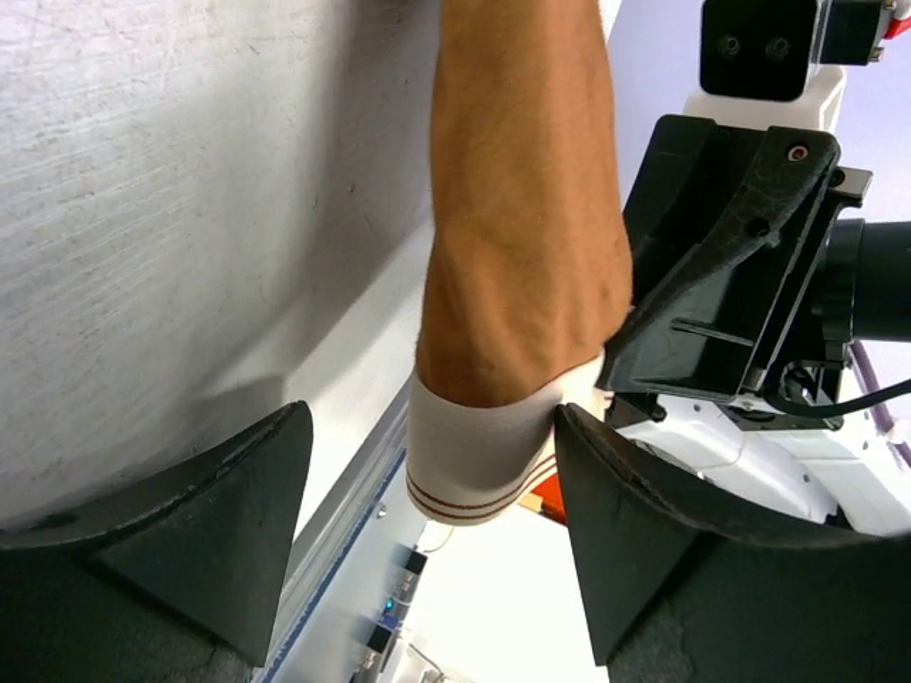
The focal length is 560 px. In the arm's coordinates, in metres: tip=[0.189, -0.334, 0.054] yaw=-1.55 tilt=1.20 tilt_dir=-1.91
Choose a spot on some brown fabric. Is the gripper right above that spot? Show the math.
Brown fabric: at (530, 278)
Spot straight below the gripper: (433, 412)
Offset right in the image ≈ 0.030 m
Offset up in the image ≈ 0.033 m
Image right, in the arm's axes = (cos(yaw), sin(yaw)) = (cos(-1.55), sin(-1.55)) = (0.021, -1.000)
Image up, in the arm's axes = (-sin(yaw), cos(yaw)) = (1.000, 0.021)
Move = offset right · image right + offset up · image up = 0.030 · (0.021, -1.000) + 0.033 · (1.000, 0.021) = (0.034, -0.029) m
Target = tip + move = (0.189, -0.334) + (0.034, -0.029) = (0.223, -0.363) m
Length of the move = √(0.034² + (-0.029)²) = 0.045 m
Lined up (within 0.02 m)? 0.045 ≥ 0.02, so no
